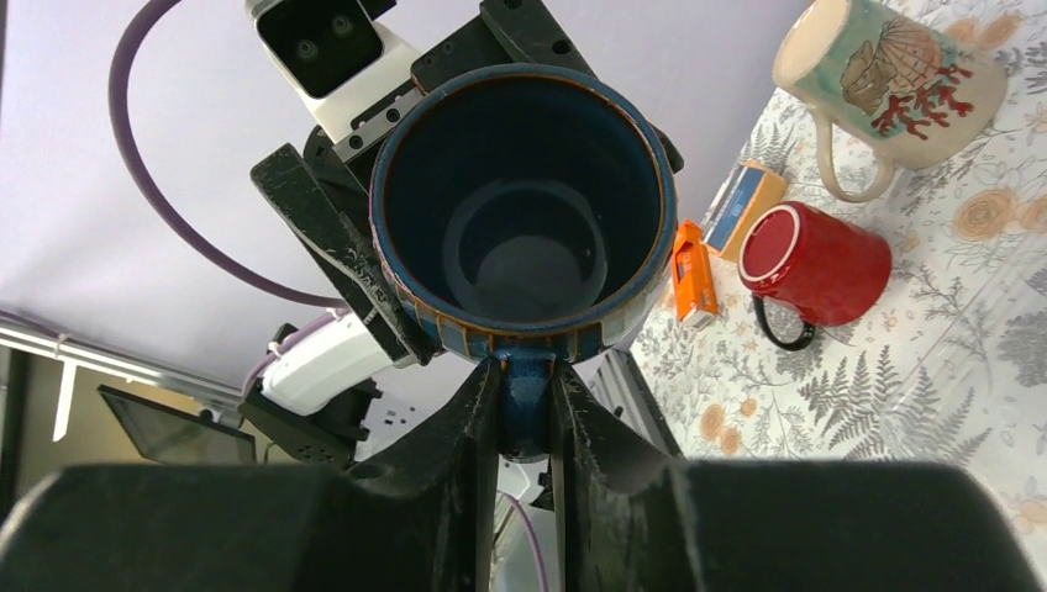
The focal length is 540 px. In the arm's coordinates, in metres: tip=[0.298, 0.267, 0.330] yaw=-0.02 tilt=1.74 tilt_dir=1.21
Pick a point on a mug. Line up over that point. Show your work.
Mug: pixel (525, 197)
Where the gripper would land: (525, 367)
Error right in the image: about 0.029 m
Error up in the image: about 0.053 m
Image right, in the arm's axes = (cos(yaw), sin(yaw)) = (cos(-0.02), sin(-0.02)) = (1.000, -0.020)
Image up, in the arm's axes = (-sin(yaw), cos(yaw)) = (0.020, 1.000)
Move = error right * image right + error up * image up = 0.029 * (1.000, -0.020) + 0.053 * (0.020, 1.000) = (0.030, 0.052) m
Target = tip + move = (0.298, 0.267) + (0.030, 0.052) = (0.328, 0.319) m
Distance to move = sqrt(0.030^2 + 0.052^2) = 0.060 m
Lined up before the move (within 0.02 m)? 0.060 >= 0.02, so no
